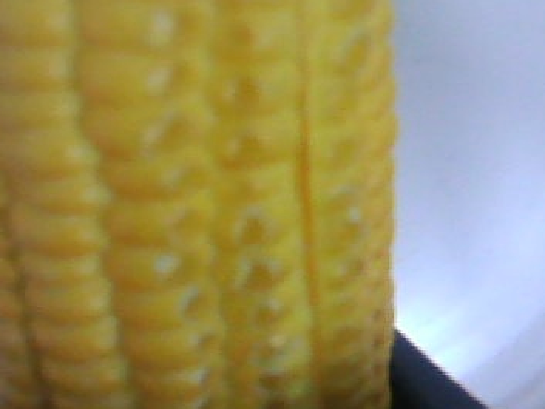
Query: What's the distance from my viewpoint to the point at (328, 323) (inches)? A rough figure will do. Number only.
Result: 3
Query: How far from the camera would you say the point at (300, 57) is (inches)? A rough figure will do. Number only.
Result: 3
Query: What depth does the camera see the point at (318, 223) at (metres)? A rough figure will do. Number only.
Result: 0.08
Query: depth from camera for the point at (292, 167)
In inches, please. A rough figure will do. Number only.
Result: 3
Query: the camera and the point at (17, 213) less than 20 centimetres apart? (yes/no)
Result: Yes
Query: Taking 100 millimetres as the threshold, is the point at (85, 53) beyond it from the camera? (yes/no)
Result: No
